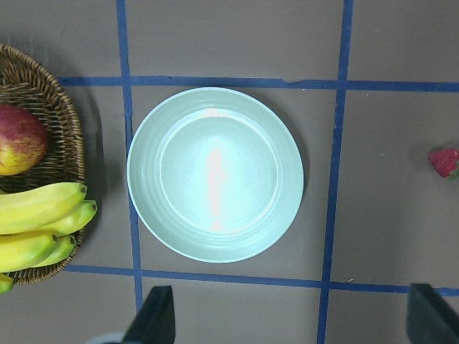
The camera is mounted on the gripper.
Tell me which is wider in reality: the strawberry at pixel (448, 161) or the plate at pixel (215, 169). plate
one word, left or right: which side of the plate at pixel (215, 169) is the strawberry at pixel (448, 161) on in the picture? right
